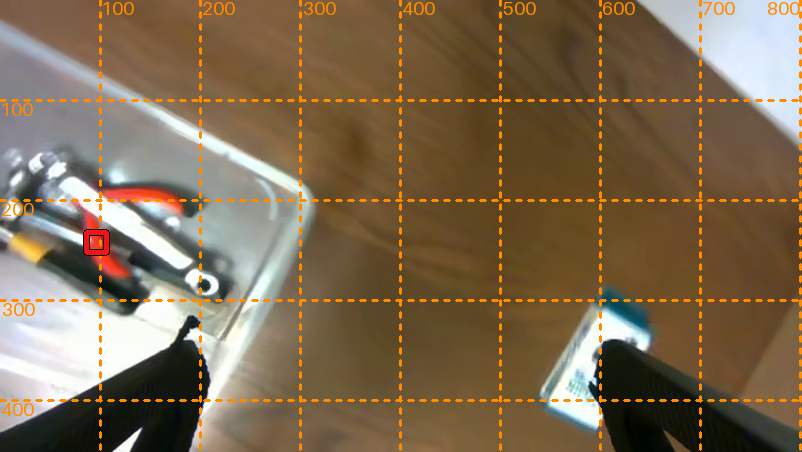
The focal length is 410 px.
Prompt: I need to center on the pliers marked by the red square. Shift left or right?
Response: left

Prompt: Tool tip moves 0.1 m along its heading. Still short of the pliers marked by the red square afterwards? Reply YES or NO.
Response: YES

